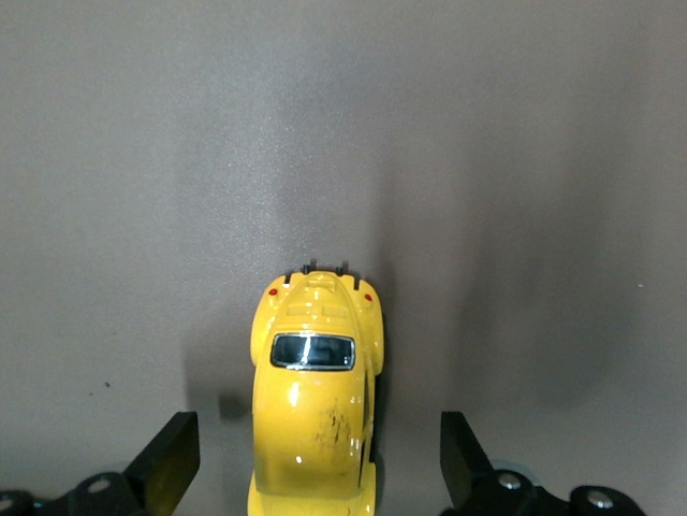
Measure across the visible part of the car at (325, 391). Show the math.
Actual span ~ 3.9 cm
Opposite edges: (254, 390), (374, 392)
Apparent span = sqrt((374 - 254)**2 + (392 - 390)**2) = 120 px
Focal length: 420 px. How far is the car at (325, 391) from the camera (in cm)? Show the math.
Distance = focal length * actual span / apparent span = 420 * 3.9 / 120 = 13.7 cm
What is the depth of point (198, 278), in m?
0.15
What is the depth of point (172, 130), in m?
0.14
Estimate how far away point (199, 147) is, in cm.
14.6
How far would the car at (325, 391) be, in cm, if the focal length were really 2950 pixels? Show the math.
Distance = focal length * actual span / apparent span = 2950 * 3.9 / 120 = 95.9 cm
